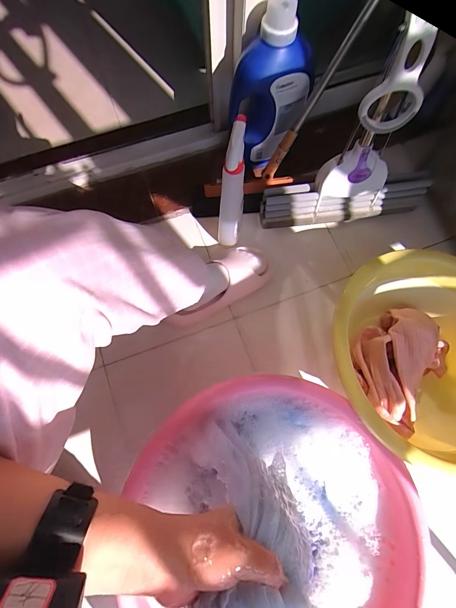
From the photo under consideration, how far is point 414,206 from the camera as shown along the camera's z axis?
0.731 meters

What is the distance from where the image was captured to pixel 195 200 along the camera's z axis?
75.3 centimetres

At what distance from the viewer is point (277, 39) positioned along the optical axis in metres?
0.507

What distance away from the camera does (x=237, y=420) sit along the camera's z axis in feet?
1.698

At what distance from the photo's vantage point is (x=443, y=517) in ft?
1.969

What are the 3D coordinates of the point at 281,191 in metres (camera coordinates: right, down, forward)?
(0.117, -0.247, 0.682)

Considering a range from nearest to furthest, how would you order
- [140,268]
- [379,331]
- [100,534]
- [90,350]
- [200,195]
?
[100,534], [90,350], [140,268], [379,331], [200,195]

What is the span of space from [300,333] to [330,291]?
0.123 metres

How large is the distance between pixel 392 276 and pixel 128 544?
1.927ft

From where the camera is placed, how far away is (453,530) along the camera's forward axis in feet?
1.943

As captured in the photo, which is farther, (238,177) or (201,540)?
(238,177)

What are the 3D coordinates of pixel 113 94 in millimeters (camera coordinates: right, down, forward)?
(-335, -610, 904)

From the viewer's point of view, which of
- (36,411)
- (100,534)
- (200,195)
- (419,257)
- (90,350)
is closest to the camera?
(100,534)

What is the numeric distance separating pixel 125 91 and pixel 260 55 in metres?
0.506

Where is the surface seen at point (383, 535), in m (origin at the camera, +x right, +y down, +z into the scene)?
(0.238, 0.355, 0.475)

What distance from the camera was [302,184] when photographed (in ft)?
2.248

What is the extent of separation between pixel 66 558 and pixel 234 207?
54.2 centimetres

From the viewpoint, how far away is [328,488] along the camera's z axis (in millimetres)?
501

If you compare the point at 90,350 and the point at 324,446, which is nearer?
the point at 90,350

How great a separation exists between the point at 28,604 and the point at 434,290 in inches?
28.75

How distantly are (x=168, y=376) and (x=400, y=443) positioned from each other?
449 mm

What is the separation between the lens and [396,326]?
1.954 feet

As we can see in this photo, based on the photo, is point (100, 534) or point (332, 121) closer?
point (100, 534)
